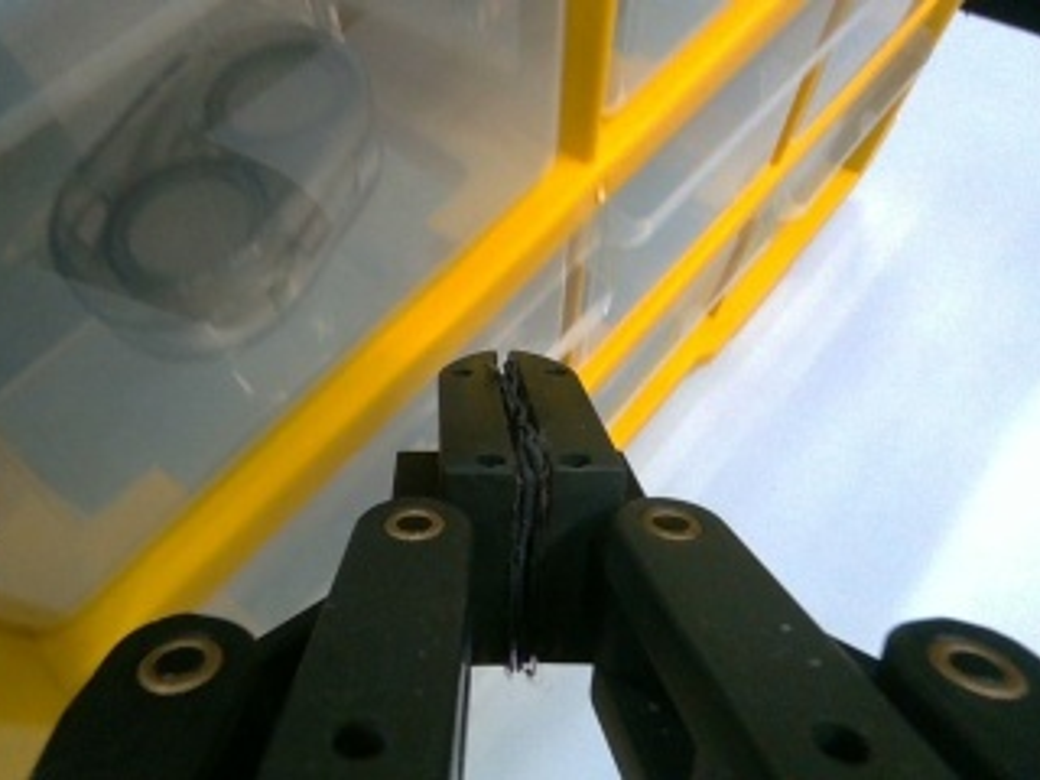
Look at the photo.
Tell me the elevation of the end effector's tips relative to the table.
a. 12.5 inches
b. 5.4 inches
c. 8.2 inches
c
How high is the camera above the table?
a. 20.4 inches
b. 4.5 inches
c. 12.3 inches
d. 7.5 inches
c
